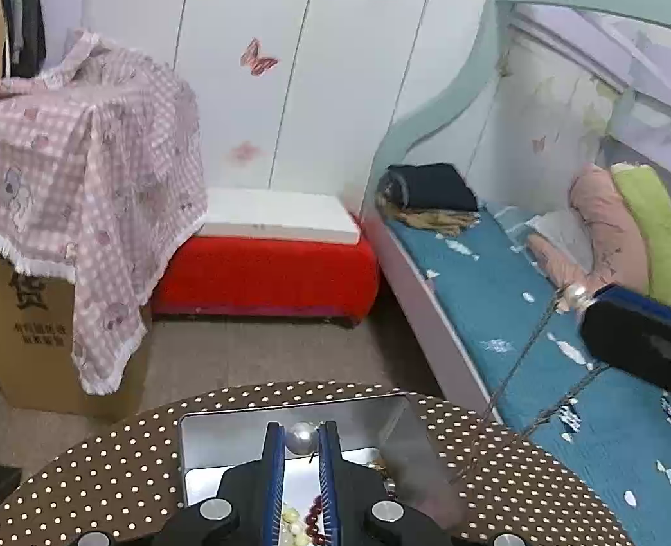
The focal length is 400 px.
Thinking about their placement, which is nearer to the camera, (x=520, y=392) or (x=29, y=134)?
(x=29, y=134)

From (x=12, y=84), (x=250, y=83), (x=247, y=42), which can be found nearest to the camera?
(x=12, y=84)

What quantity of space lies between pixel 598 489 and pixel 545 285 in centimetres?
81.2

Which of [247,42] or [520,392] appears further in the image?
[247,42]

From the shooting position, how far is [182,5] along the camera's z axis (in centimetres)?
102.5

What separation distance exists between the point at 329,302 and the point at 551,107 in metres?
1.321

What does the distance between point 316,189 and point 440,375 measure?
87.9 centimetres

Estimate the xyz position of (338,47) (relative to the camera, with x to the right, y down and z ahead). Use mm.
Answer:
(25, -796, 1237)

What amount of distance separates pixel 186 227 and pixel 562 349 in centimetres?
114.4

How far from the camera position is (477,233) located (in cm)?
147.6

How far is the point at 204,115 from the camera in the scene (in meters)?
1.269

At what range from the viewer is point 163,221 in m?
1.028

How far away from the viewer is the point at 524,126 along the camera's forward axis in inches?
60.02

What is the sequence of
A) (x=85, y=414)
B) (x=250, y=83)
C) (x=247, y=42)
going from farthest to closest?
(x=250, y=83) > (x=247, y=42) > (x=85, y=414)

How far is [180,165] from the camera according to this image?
1.086 m

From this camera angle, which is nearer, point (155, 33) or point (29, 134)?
point (29, 134)

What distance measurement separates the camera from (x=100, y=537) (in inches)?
2.19

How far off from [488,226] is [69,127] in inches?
59.31

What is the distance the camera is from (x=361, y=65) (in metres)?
1.294

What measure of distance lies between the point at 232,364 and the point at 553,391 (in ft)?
3.139

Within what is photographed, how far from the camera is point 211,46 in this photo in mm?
1138

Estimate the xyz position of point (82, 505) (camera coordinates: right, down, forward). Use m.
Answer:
(-0.160, 0.142, 0.182)

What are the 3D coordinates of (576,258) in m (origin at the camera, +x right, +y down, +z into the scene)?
(0.872, -0.083, 1.258)
